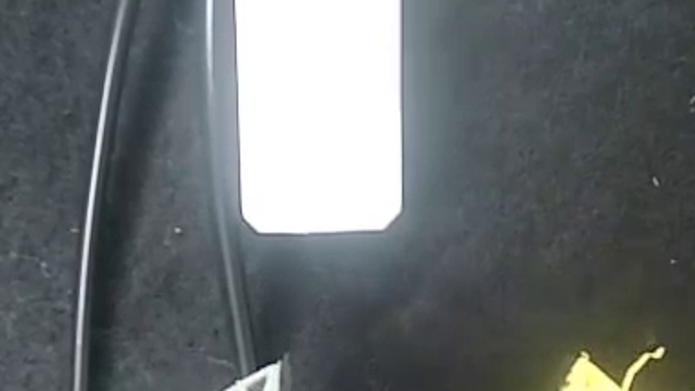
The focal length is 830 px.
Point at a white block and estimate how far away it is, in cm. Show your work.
Pixel: (319, 40)
Endpoints: (235, 41), (401, 41)
Apparent size = 401 - 235 = 166 px
Real size ≈ 2.1 cm
Distance = focal length * real size / apparent size = 830 * 2.1 / 166 = 10.5 cm
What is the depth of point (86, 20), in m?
0.13
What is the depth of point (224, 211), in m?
0.14
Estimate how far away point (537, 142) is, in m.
0.14
